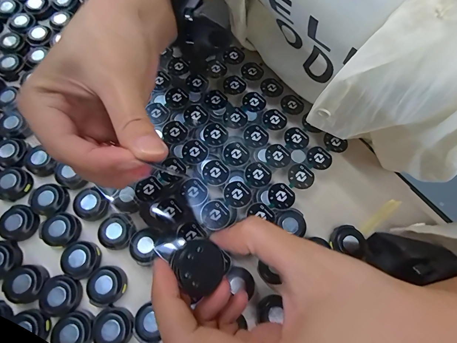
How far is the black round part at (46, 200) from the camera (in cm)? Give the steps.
Endpoints: (28, 200), (69, 200)
Real size ≈ 3.7 cm
Size in pixels = 69 - 28 = 41 px
Focal length ≈ 270 px
Distance from the camera = focal length · real size / size in pixels = 270 · 3.7 / 41 = 24.4 cm
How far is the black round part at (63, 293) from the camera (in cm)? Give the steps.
Endpoints: (39, 296), (82, 296)
Real size ≈ 3.5 cm
Size in pixels = 82 - 39 = 43 px
Distance from the camera = focal length · real size / size in pixels = 270 · 3.5 / 43 = 22.0 cm
